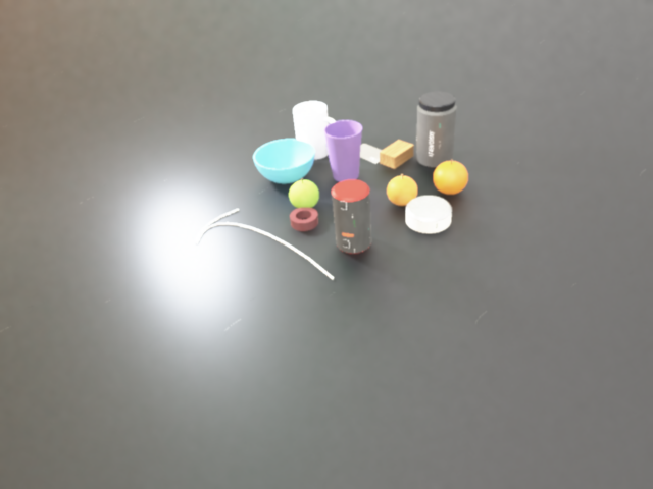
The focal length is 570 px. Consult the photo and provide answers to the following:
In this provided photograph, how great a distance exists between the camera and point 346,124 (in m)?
1.224

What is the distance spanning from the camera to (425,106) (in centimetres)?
117.6

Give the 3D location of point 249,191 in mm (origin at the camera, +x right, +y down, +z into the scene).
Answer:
(-167, -116, 1243)

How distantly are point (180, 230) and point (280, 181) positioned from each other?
0.235 m

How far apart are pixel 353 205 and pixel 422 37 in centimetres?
115.8

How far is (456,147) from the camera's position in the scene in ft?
4.331

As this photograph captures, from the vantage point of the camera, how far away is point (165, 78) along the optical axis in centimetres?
180.1

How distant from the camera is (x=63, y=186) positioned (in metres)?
1.322

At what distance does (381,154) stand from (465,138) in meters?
0.226

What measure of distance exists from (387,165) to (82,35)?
5.196 ft

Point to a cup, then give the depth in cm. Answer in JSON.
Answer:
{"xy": [344, 149], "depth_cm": 117.9}

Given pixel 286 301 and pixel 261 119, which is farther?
pixel 261 119

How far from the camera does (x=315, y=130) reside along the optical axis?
1.284 metres

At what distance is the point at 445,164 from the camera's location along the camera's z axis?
1.147m

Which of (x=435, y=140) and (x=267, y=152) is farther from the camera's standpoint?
(x=267, y=152)

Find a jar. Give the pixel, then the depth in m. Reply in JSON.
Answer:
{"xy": [436, 128], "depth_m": 1.192}

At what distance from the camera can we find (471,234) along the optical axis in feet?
3.485

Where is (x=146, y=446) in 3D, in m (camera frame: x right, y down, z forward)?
(-0.239, 0.269, 0.763)

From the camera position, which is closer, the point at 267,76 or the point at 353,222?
the point at 353,222

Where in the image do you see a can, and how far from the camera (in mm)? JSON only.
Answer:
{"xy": [352, 216], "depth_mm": 990}
